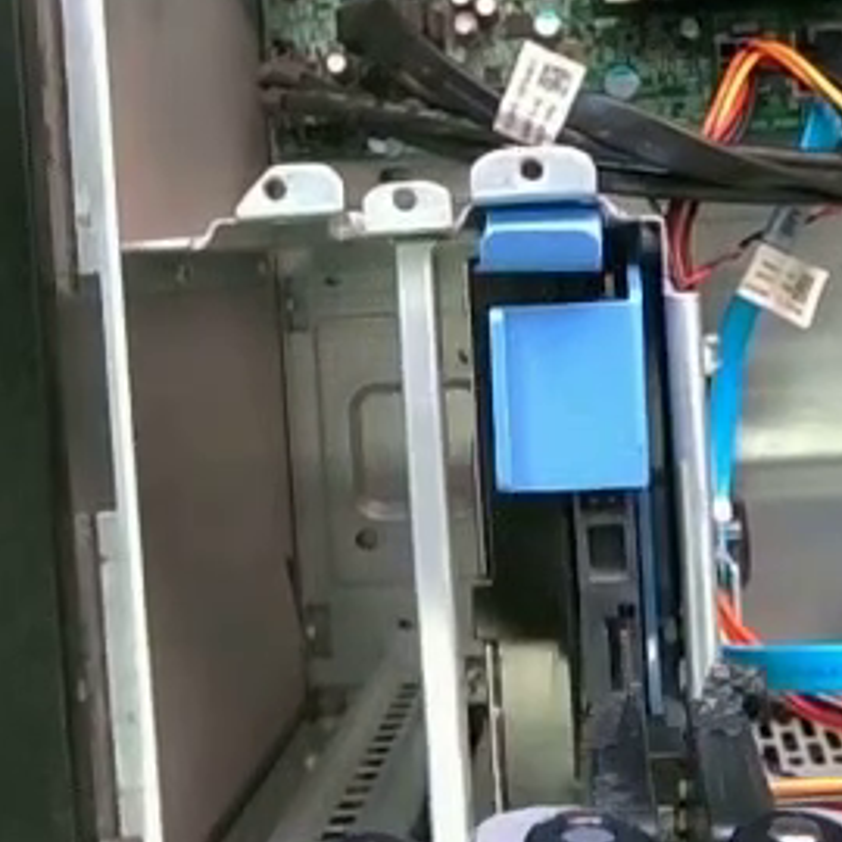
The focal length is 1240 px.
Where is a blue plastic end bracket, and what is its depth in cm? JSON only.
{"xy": [569, 363], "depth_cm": 17.3}
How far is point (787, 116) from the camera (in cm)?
30.9
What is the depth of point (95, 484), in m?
0.164
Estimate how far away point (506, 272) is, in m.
0.174
